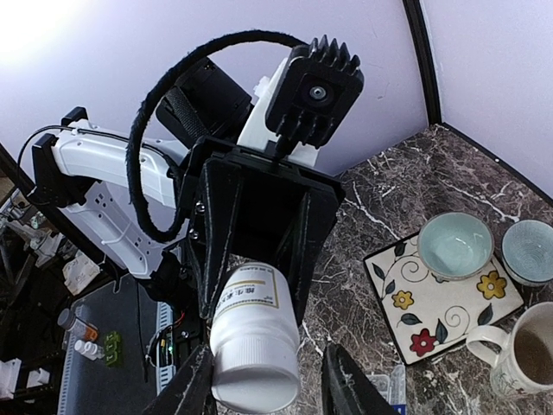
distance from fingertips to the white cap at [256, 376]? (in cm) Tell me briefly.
Close to 1.6 cm.
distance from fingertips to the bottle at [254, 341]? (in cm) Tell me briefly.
Close to 1.4 cm.
